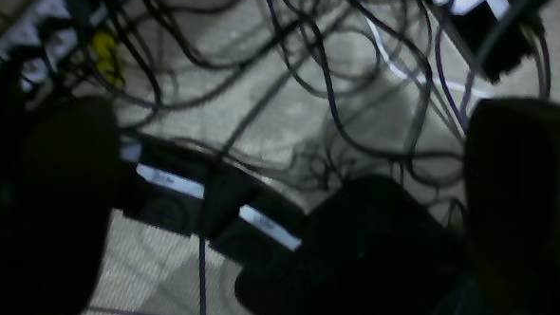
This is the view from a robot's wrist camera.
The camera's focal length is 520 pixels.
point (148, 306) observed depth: 77.4 centimetres.
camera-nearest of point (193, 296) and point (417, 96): Point (417, 96).
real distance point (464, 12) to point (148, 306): 59.3 centimetres.
